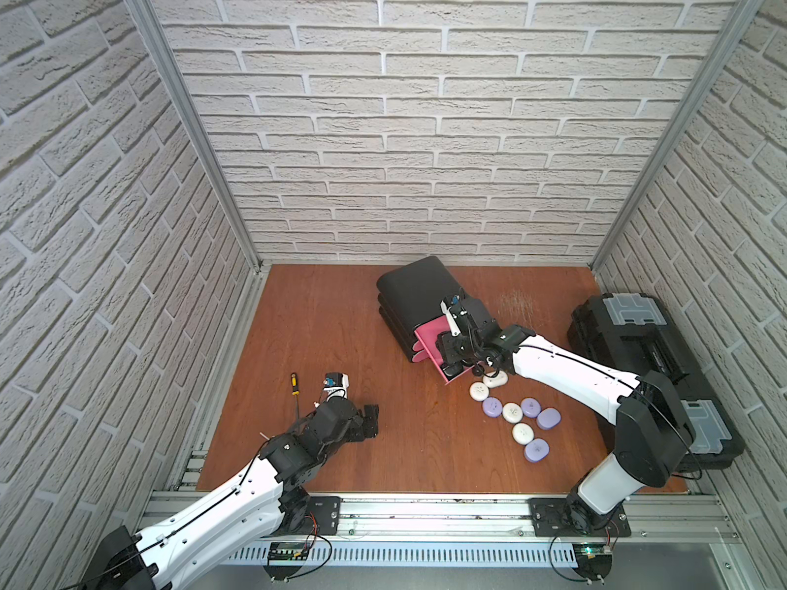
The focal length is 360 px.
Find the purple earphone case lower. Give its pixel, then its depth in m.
(536, 449), 0.826 m
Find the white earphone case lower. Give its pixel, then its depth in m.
(522, 433), 0.853 m
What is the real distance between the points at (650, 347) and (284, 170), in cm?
103.7
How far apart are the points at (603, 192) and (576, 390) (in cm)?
76.6
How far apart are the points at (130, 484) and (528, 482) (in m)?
0.833
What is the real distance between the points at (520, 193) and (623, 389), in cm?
73.2
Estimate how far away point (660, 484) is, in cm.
45.3
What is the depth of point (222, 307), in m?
1.074
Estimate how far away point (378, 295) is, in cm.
98.2
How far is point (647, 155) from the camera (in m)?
0.960
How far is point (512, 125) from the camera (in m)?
0.903
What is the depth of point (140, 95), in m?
0.724
